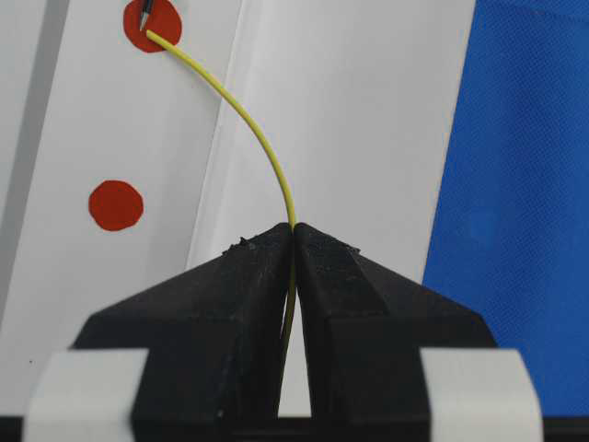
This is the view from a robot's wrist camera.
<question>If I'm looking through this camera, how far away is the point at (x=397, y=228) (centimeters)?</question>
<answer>21.7 centimeters</answer>
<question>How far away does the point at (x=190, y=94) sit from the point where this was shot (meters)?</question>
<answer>0.190 meters</answer>
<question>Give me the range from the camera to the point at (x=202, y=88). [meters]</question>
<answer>0.191 meters</answer>
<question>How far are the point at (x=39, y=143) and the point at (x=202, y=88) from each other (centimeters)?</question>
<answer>5.5 centimeters</answer>
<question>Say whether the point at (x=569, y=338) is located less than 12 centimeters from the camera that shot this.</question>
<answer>No</answer>
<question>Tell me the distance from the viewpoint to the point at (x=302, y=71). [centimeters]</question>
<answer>21.0 centimeters</answer>
